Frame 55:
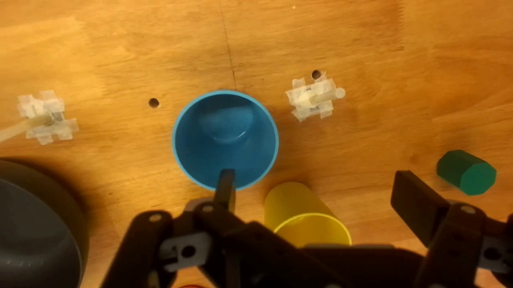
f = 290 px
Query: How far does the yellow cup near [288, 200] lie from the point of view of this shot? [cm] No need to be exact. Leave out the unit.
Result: 27
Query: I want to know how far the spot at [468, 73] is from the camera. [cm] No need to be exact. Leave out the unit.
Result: 30
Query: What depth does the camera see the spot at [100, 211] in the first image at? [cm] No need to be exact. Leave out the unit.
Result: 31
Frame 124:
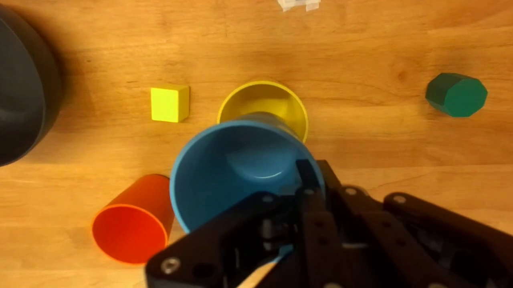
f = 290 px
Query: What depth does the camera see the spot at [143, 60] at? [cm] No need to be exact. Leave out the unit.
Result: 31
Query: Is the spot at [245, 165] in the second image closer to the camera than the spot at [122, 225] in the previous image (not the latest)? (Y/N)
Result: Y
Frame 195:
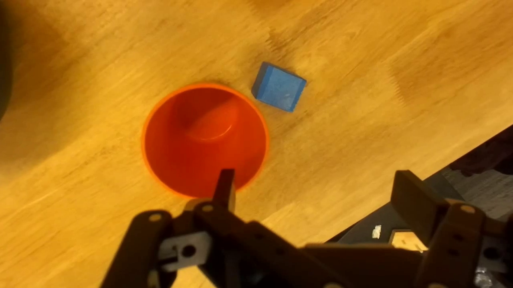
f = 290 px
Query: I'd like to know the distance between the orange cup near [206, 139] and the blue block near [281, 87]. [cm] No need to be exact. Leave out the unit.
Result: 8
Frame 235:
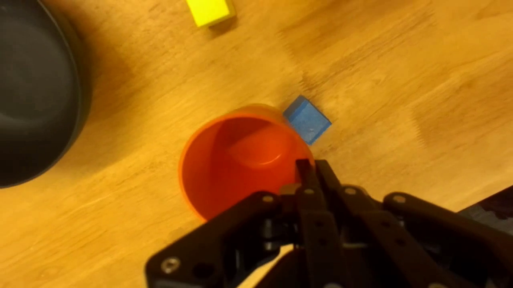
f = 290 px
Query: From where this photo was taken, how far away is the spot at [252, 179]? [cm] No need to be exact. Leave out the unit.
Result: 24
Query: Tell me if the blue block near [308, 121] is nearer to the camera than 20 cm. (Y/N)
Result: N
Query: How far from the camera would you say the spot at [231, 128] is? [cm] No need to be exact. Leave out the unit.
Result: 25
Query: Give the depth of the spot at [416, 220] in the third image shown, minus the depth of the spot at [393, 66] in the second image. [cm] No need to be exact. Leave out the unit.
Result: -17
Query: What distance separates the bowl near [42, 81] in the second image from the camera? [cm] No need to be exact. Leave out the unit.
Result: 26
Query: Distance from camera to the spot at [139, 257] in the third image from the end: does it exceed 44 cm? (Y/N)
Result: N
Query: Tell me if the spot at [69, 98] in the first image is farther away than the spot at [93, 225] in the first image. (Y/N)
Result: N
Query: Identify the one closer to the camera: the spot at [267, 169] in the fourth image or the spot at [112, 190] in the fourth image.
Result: spot at [267, 169] in the fourth image
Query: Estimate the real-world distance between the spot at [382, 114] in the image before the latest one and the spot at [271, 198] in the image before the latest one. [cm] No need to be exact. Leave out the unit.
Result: 14
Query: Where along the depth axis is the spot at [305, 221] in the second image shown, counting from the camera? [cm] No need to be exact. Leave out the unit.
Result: 10
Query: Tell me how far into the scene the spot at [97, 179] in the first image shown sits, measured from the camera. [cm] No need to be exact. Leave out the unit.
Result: 30
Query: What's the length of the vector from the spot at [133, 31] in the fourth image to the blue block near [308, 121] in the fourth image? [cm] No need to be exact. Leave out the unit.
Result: 17
